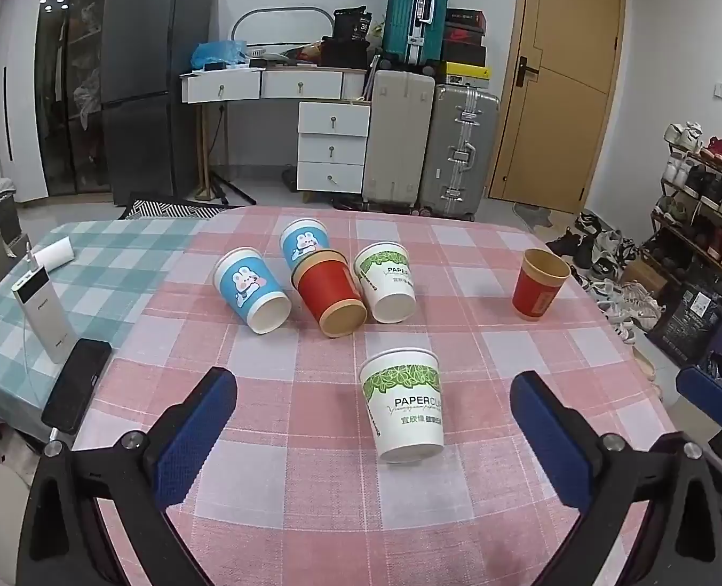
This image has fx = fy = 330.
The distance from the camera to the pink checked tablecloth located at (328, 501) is 22.4 centimetres.
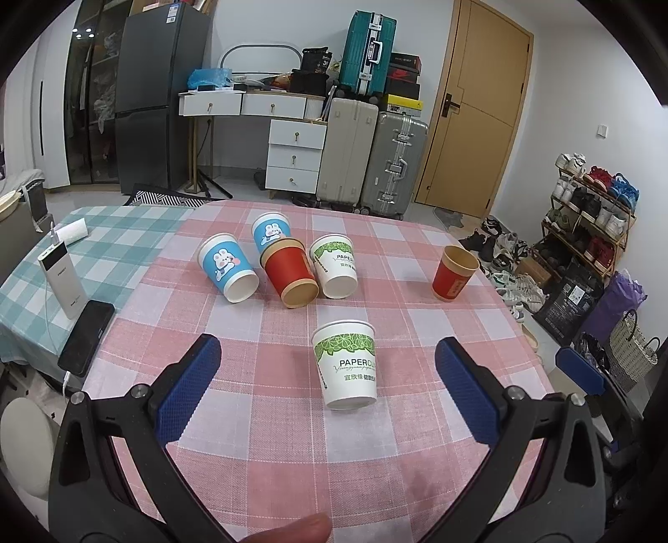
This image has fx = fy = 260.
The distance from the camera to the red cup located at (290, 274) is 34.5 centimetres.
